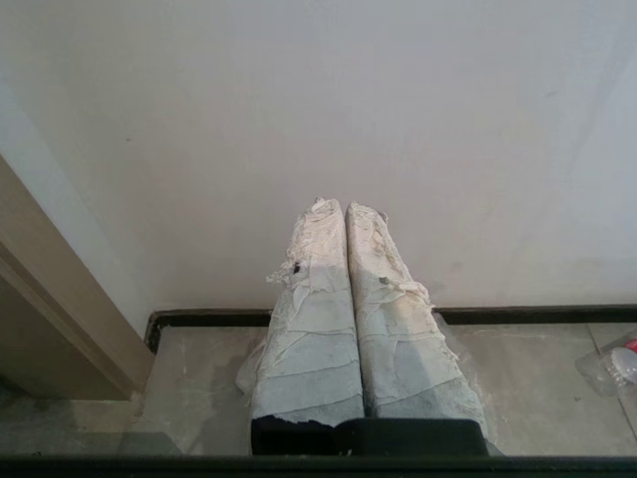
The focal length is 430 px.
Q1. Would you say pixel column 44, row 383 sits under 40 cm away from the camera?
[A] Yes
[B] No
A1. [B]

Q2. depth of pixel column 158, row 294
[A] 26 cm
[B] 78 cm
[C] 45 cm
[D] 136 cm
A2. [B]

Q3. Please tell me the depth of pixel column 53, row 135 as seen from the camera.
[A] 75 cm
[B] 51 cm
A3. [B]

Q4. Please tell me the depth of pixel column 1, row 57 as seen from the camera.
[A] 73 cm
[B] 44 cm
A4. [B]

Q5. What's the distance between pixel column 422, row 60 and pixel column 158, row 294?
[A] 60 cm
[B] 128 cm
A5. [A]

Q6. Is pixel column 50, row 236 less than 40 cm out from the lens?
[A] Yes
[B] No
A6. [B]

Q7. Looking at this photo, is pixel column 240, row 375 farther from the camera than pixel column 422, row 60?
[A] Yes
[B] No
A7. [A]

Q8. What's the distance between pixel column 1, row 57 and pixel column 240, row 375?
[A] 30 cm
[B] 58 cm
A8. [B]

